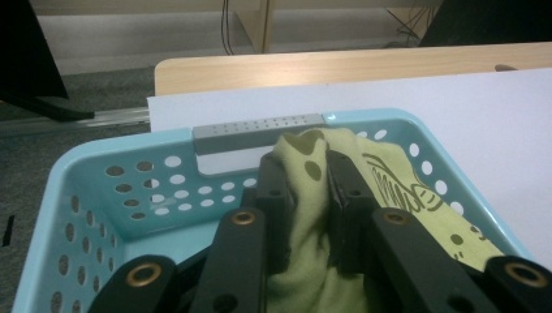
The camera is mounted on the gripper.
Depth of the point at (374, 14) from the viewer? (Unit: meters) around 1.867 meters
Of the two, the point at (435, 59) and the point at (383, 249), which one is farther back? the point at (435, 59)
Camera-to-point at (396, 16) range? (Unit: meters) around 1.879 meters
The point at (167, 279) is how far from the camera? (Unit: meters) around 0.054 meters
